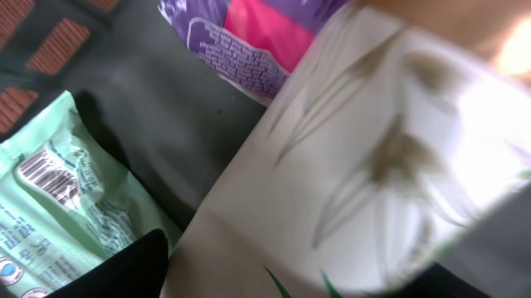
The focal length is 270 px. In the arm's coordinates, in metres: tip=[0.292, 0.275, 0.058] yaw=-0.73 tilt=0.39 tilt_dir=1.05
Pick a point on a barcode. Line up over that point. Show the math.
Barcode: pixel (46, 174)
Spot straight below the gripper: (263, 244)
Gap right in the image: about -0.093 m
Gap up in the image: about 0.021 m
Image right, in the arm's axes = (cos(yaw), sin(yaw)) = (cos(-0.73), sin(-0.73)) = (0.745, -0.667)
Image up, in the arm's axes = (-sin(yaw), cos(yaw)) = (0.667, 0.745)
Move = gap right * image right + gap up * image up = -0.093 * (0.745, -0.667) + 0.021 * (0.667, 0.745) = (-0.055, 0.078) m
Target = tip + move = (0.292, 0.275) + (-0.055, 0.078) = (0.237, 0.353) m
Length of the move = sqrt((-0.055)^2 + 0.078^2) = 0.095 m
Lined up before the move (within 0.02 m)? 0.095 >= 0.02, so no
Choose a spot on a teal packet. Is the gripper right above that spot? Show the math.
Teal packet: pixel (80, 209)
Spot straight below the gripper: (263, 244)
Gap right in the image: about -0.080 m
Gap up in the image: about 0.007 m
Image right, in the arm's axes = (cos(yaw), sin(yaw)) = (cos(-0.73), sin(-0.73)) = (0.745, -0.667)
Image up, in the arm's axes = (-sin(yaw), cos(yaw)) = (0.667, 0.745)
Move = gap right * image right + gap up * image up = -0.080 * (0.745, -0.667) + 0.007 * (0.667, 0.745) = (-0.055, 0.059) m
Target = tip + move = (0.292, 0.275) + (-0.055, 0.059) = (0.237, 0.334) m
Length of the move = sqrt((-0.055)^2 + 0.059^2) = 0.081 m
Lined up (within 0.02 m)? 0.081 >= 0.02, so no
